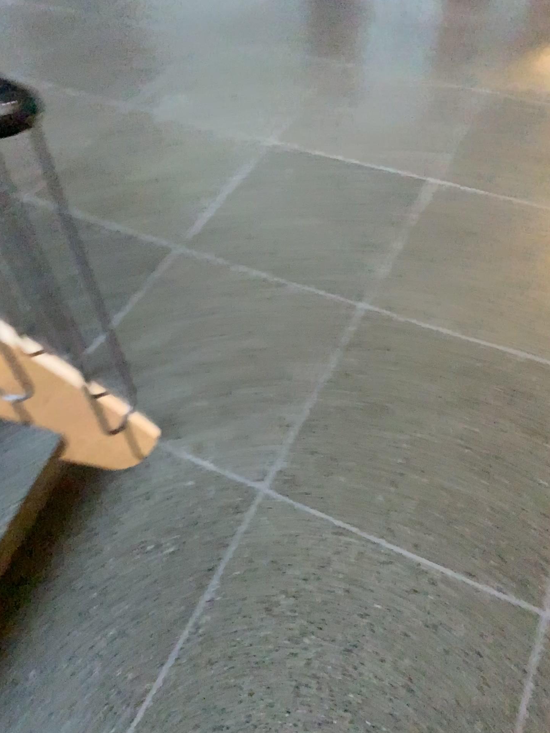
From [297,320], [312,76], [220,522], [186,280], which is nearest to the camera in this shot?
[220,522]

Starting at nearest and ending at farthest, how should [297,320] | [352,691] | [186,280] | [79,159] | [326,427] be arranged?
[352,691] → [326,427] → [297,320] → [186,280] → [79,159]

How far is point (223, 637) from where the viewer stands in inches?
51.7

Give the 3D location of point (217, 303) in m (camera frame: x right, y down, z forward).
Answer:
(-0.18, -0.20, 1.93)

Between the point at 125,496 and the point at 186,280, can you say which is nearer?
the point at 125,496

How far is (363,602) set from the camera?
135cm

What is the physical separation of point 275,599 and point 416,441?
1.76ft

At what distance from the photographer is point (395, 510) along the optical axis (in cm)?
147

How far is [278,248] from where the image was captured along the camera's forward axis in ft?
6.80

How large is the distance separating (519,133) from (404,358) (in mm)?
1278

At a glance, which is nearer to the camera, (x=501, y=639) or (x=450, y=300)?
(x=501, y=639)

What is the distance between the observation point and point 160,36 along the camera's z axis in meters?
3.10

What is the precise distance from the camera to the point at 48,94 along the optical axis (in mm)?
2789

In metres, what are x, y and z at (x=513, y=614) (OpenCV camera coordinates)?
(0.51, 0.53, 1.32)

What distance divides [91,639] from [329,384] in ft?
2.83

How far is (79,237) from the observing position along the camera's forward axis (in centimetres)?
213

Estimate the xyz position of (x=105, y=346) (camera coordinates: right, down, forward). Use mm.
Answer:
(-506, -59, 1833)

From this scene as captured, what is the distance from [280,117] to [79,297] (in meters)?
1.24

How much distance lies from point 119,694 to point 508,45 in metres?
3.07

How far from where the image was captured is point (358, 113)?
258 cm

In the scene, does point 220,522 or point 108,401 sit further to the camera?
point 108,401

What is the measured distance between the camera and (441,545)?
142 centimetres

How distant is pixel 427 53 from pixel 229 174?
49.8 inches
